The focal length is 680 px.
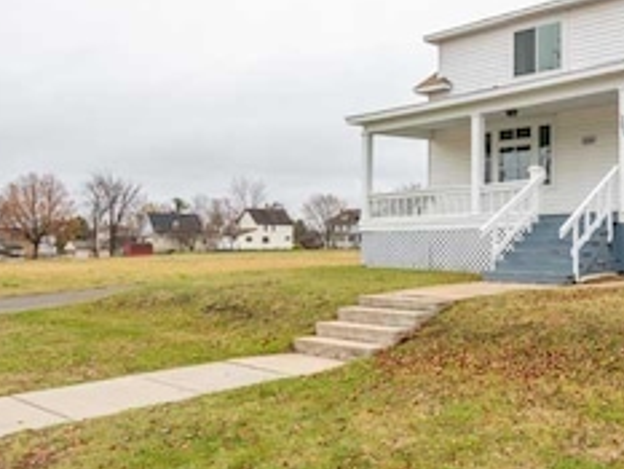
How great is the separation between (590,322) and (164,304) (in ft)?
32.3

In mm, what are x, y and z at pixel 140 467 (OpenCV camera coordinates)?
(-1089, 1652, 5354)

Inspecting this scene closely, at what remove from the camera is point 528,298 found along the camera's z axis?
9.23 metres

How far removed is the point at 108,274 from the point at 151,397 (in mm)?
28688

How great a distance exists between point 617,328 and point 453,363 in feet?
6.05

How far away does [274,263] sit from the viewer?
132 ft

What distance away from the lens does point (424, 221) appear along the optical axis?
51.6 feet

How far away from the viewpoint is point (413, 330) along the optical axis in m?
8.99

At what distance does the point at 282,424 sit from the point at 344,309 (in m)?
4.70

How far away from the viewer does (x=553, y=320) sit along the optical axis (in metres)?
7.61

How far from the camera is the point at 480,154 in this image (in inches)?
570

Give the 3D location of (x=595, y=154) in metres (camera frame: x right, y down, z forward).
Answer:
(6.92, -1.99, 15.32)

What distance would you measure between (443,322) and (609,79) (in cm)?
681

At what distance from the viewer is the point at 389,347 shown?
873 cm

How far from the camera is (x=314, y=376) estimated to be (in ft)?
25.4

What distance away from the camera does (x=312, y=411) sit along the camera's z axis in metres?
6.27

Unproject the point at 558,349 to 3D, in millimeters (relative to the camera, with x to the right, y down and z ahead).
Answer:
(2638, 1237, 6798)
